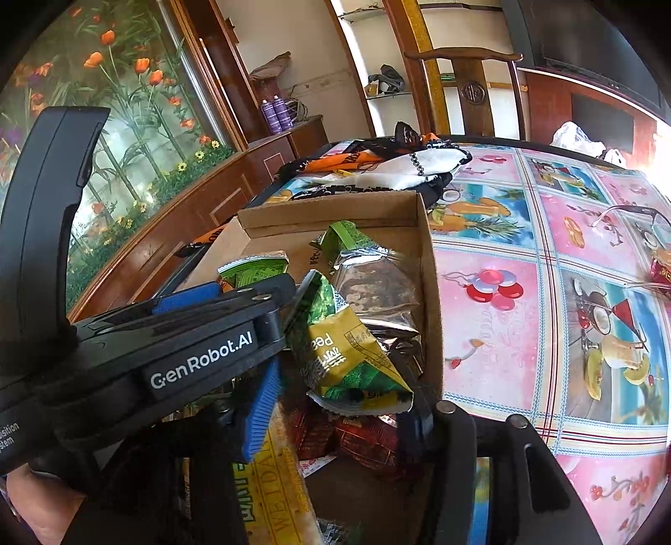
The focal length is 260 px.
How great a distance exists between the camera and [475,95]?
62.6cm

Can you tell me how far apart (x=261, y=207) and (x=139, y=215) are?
89.1 cm

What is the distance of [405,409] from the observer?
7.7 centimetres

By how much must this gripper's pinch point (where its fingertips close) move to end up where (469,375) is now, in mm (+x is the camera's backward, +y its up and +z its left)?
(-2, -15, -81)

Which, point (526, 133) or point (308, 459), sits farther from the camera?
point (526, 133)

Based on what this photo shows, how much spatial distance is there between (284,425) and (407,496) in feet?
0.241

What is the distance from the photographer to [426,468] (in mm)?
82

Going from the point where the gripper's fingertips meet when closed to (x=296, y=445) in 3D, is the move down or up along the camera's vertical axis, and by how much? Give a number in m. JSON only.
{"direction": "down", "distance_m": 0.038}

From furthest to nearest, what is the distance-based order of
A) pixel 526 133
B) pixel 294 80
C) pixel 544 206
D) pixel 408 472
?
pixel 294 80
pixel 526 133
pixel 544 206
pixel 408 472

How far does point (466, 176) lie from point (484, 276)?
0.196m

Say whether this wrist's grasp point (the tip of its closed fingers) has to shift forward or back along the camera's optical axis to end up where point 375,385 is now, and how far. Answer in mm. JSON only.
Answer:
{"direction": "back", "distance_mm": 38}

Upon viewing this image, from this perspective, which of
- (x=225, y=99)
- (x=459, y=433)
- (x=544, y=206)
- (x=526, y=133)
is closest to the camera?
(x=459, y=433)

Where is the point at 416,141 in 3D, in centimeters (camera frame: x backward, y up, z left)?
(-31.0, 21.1, -12.2)

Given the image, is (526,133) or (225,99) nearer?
(526,133)

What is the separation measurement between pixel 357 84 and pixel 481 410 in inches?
55.41

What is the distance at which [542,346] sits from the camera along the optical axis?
0.122 meters

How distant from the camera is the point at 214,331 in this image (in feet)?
0.217

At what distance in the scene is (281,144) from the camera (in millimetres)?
1214

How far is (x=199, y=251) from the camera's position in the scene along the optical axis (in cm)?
34.2

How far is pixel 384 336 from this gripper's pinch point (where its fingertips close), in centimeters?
3.0

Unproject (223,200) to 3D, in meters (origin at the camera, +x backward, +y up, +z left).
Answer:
(-1.096, 0.422, 0.512)

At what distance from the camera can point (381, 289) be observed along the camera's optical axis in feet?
0.508

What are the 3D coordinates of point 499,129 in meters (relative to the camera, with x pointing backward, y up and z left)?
(-0.989, 0.883, -0.928)

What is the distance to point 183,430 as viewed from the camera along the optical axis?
0.207ft

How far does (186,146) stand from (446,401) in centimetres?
133.5

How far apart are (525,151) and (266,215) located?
18.04 inches
